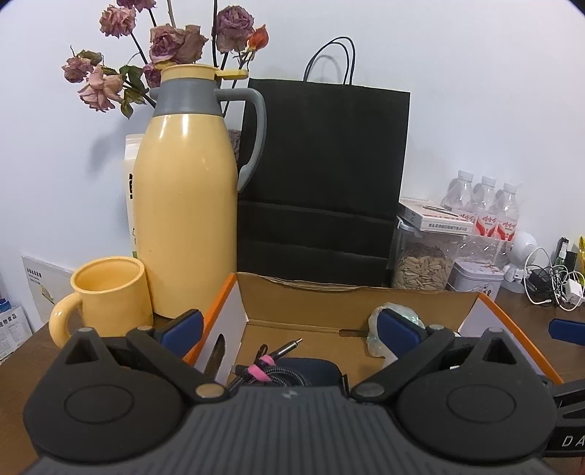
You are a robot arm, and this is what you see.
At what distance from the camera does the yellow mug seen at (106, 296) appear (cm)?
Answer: Approximately 22.9 cm
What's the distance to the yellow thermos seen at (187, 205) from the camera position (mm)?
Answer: Approximately 283 mm
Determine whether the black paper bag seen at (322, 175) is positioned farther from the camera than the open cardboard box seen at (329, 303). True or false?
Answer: True
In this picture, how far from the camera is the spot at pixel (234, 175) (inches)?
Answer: Approximately 12.4 in
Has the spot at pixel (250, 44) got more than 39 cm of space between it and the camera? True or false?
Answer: False
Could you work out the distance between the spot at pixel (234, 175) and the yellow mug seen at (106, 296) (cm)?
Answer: Approximately 20.2 cm
